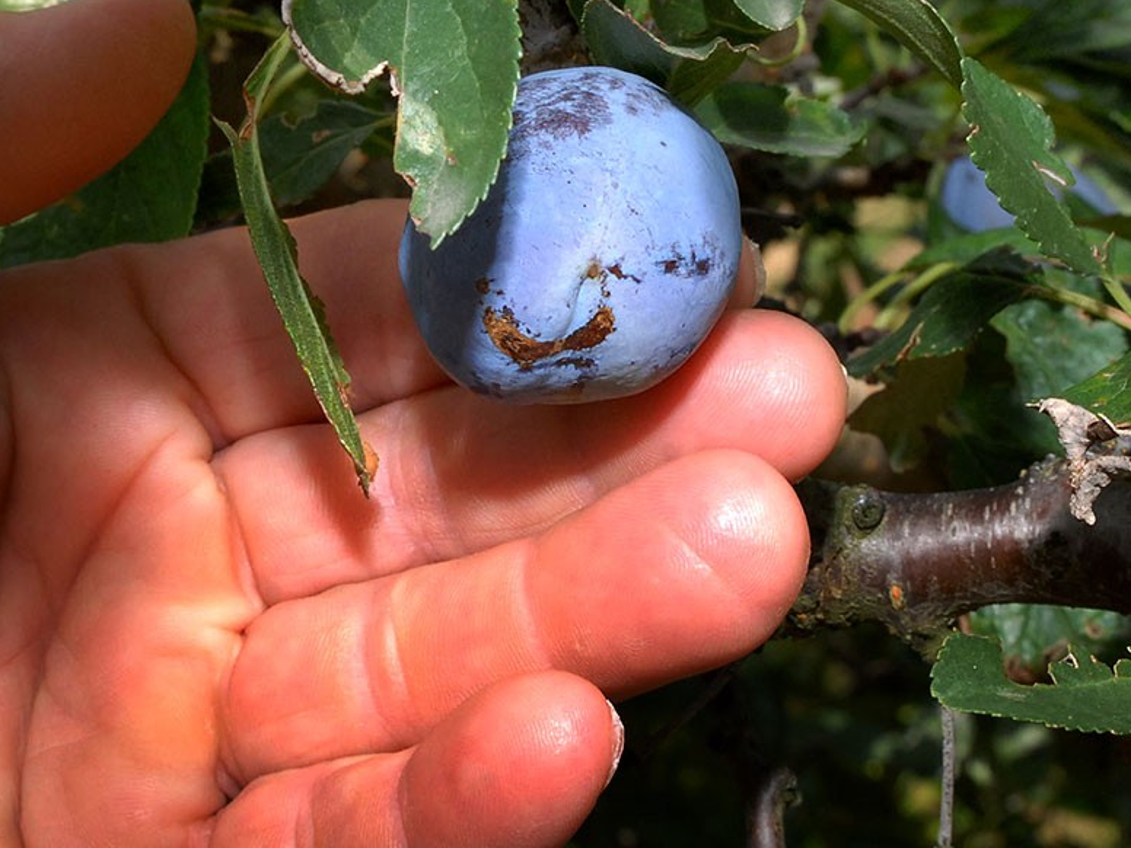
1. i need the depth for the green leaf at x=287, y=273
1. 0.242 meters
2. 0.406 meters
1
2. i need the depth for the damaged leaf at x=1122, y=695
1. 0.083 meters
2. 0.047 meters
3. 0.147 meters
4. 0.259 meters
4
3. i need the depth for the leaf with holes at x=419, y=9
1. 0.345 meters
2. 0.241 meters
2
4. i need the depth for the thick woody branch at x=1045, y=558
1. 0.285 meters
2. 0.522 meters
1
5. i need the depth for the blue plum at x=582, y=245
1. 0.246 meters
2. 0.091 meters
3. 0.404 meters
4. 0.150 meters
1
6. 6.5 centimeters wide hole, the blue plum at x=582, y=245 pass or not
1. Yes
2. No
1
